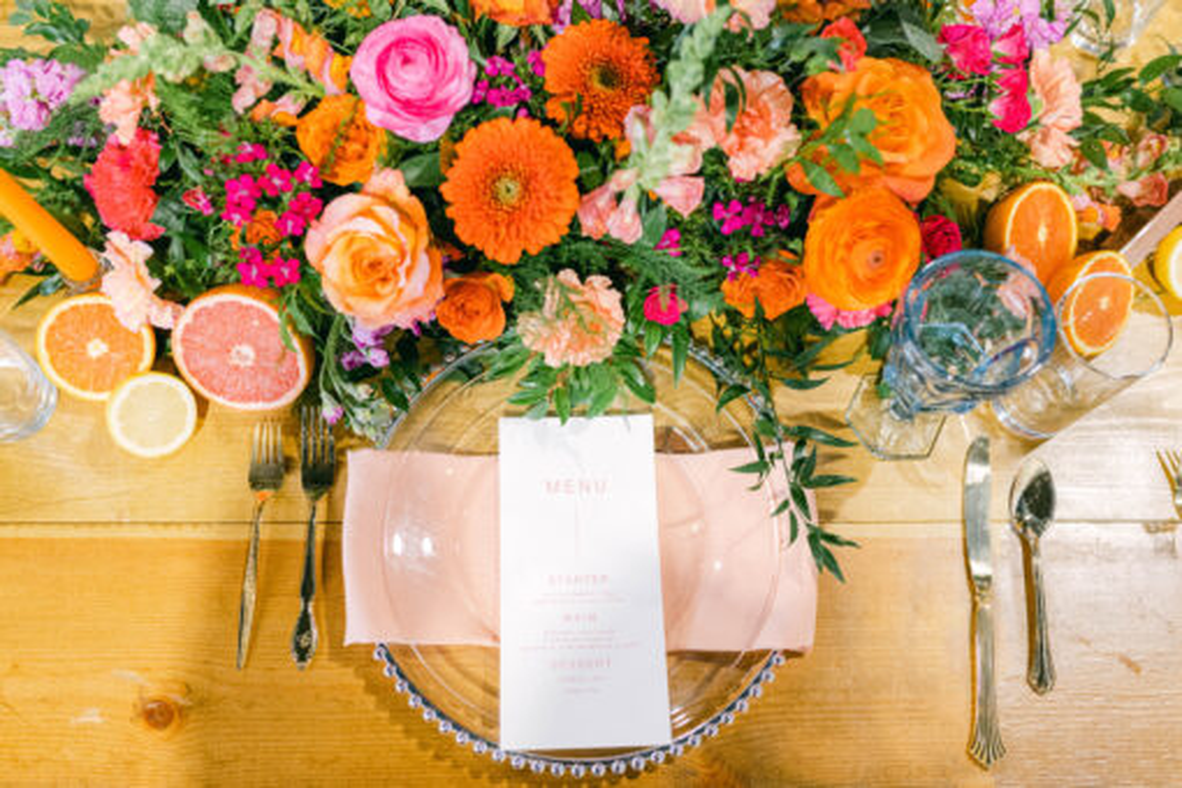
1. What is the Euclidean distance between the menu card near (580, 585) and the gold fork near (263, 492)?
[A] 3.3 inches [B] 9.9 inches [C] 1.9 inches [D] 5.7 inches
[B]
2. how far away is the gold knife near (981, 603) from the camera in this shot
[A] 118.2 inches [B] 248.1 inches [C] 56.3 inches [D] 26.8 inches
[D]
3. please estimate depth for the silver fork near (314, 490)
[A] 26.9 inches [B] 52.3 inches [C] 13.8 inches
[A]
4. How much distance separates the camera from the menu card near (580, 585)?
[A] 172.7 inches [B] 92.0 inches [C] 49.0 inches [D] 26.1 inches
[D]
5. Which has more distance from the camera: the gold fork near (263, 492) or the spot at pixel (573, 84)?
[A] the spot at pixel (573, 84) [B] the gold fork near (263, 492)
[B]
